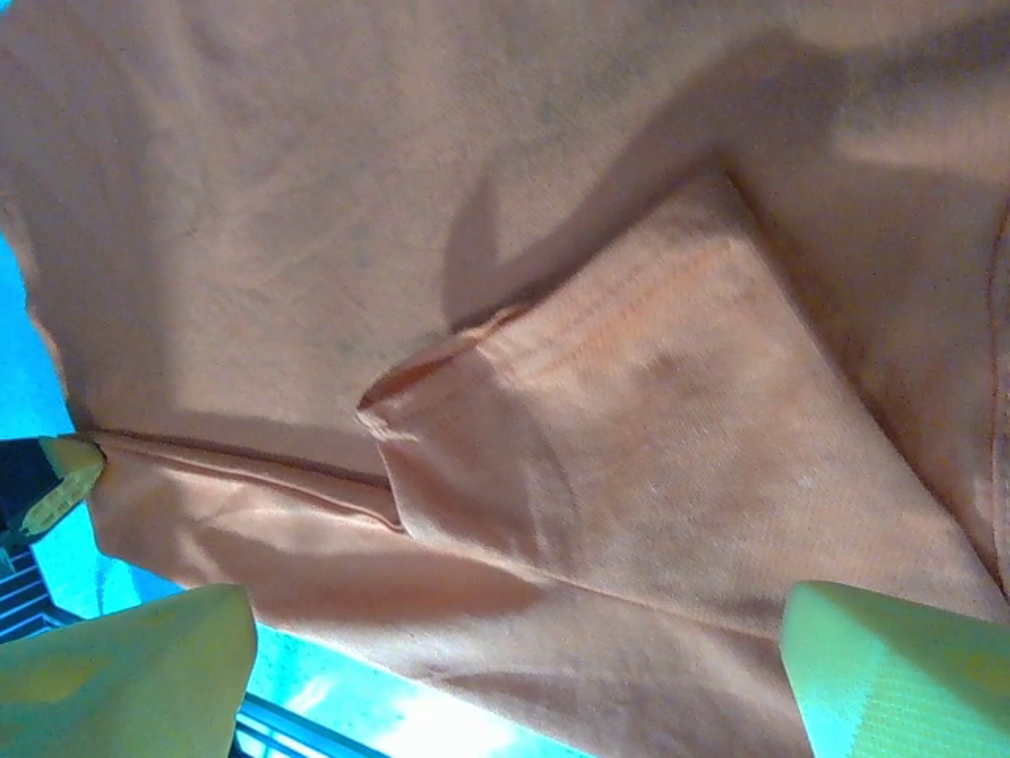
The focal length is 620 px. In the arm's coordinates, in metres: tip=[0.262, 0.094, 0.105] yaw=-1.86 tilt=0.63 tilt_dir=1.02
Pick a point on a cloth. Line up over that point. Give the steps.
Cloth: at (714, 406)
Spot straight below the gripper: (716, 424)
Error right in the image ≈ 0.000 m
Error up in the image ≈ 0.005 m
Image right, in the arm's axes = (cos(yaw), sin(yaw)) = (cos(-1.86), sin(-1.86)) = (-0.285, -0.958)
Image up, in the arm's axes = (-sin(yaw), cos(yaw)) = (0.958, -0.285)
Move = error right × image right + error up × image up = 0.000 × (-0.285, -0.958) + 0.005 × (0.958, -0.285) = (0.005, -0.001) m
New position = tip + move = (0.262, 0.094) + (0.005, -0.001) = (0.267, 0.093) m
Distance to move = √(0.005² + (-0.001)²) = 0.005 m
Lined up already (within 0.02 m)? 0.005 < 0.02, so yes
